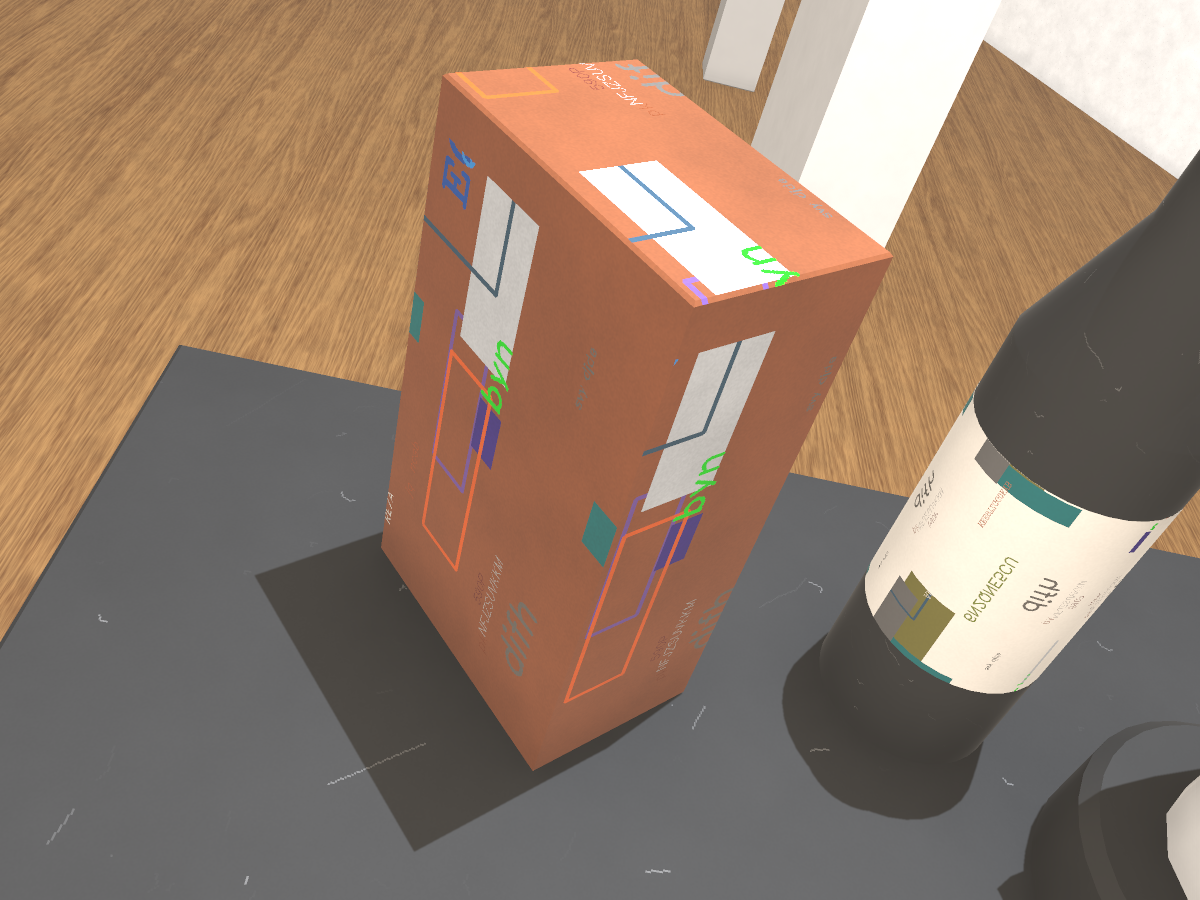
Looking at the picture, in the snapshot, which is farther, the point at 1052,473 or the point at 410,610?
the point at 410,610

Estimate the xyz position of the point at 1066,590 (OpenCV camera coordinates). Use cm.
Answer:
(12.3, 3.7, 27.7)

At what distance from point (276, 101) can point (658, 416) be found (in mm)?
2449

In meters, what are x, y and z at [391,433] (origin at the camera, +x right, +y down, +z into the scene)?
(-0.078, -0.006, 0.390)

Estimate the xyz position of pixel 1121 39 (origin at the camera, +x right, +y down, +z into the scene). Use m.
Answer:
(1.726, -1.358, 3.472)

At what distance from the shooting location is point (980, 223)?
2.78m

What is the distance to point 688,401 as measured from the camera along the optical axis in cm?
21.5

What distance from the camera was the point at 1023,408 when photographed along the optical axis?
26.0 centimetres

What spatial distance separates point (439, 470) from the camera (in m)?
0.30

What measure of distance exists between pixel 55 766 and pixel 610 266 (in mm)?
196

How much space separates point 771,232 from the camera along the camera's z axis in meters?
0.22

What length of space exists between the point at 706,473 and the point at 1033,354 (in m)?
0.09

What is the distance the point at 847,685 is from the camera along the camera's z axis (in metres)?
0.34

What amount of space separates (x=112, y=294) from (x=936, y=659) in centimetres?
177.9

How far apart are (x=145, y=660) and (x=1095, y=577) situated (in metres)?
0.26

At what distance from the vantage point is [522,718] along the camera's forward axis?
0.30m

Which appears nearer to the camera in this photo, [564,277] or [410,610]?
[564,277]

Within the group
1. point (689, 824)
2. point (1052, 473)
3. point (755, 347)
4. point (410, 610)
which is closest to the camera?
point (755, 347)

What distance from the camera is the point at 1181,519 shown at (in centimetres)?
201.1

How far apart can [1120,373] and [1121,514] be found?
38mm

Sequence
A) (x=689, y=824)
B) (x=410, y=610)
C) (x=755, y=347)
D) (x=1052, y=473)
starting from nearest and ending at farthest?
(x=755, y=347)
(x=1052, y=473)
(x=689, y=824)
(x=410, y=610)

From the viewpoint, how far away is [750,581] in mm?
376
